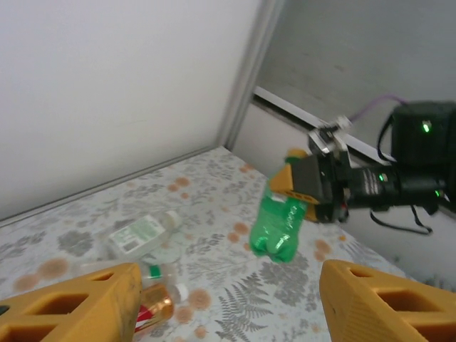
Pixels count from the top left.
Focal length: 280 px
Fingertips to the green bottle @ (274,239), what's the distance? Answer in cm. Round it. 27
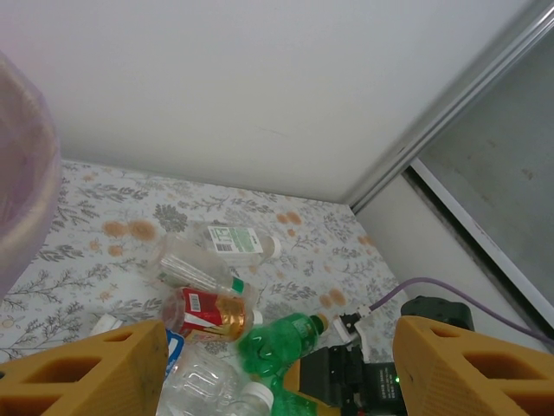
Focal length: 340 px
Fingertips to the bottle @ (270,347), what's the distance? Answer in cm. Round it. 37
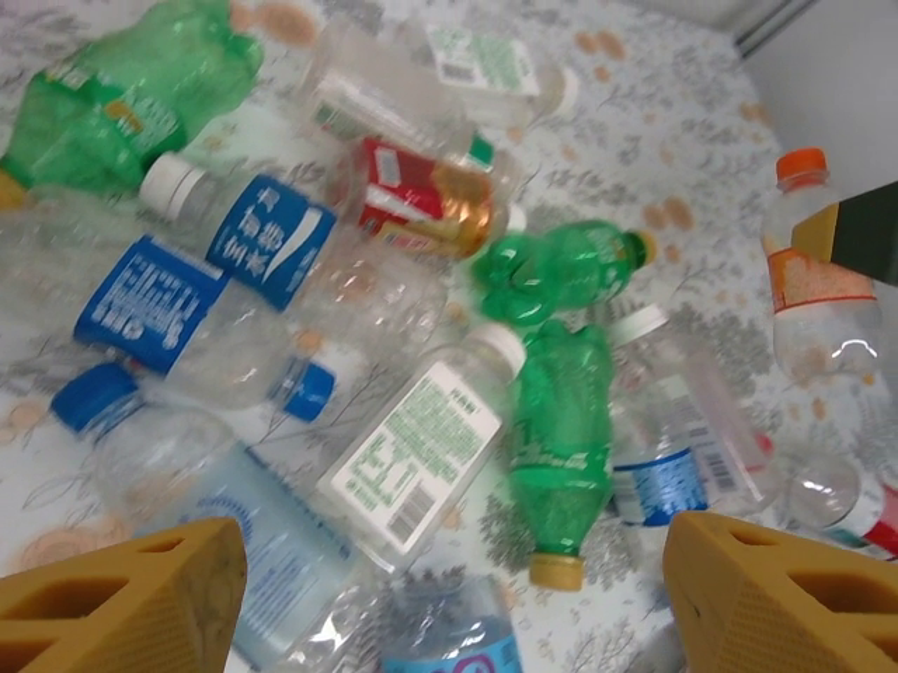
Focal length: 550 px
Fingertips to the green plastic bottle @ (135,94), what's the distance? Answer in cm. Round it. 27
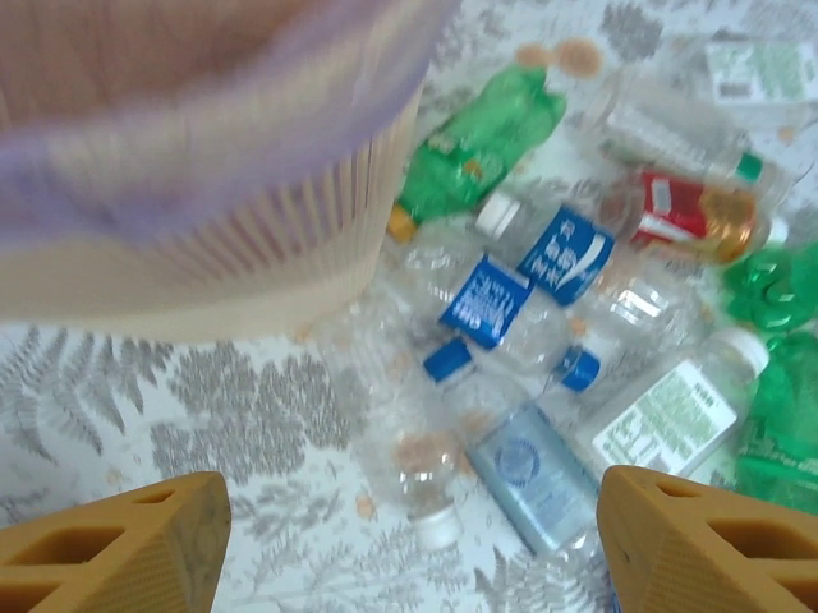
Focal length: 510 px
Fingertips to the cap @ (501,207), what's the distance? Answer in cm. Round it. 29
